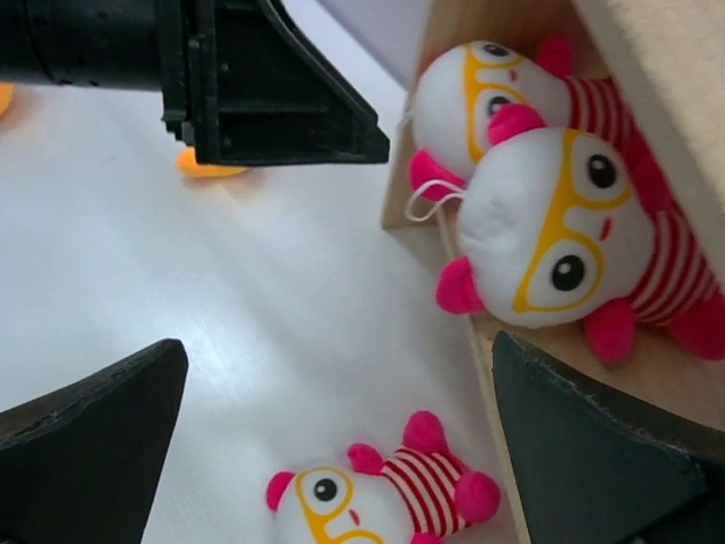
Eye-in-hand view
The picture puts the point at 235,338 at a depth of 56.6 centimeters.
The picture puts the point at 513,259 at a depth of 31.1 centimeters.
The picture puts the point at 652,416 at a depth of 8.7 centimeters.
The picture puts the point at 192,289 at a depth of 58.9 centimeters.
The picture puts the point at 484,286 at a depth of 32.8 centimeters.
